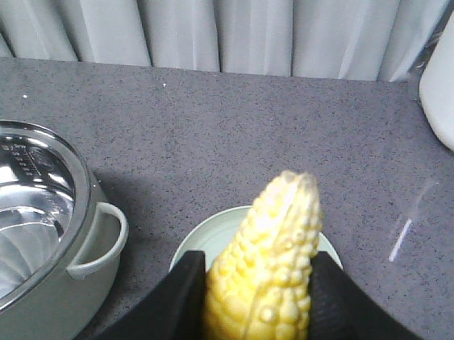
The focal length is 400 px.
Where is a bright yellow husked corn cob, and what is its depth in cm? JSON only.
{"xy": [256, 308], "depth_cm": 10.3}
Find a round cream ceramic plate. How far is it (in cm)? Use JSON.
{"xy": [214, 234], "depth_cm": 50.2}
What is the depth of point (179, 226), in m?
0.520
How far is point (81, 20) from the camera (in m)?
0.675
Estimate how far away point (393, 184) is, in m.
0.575
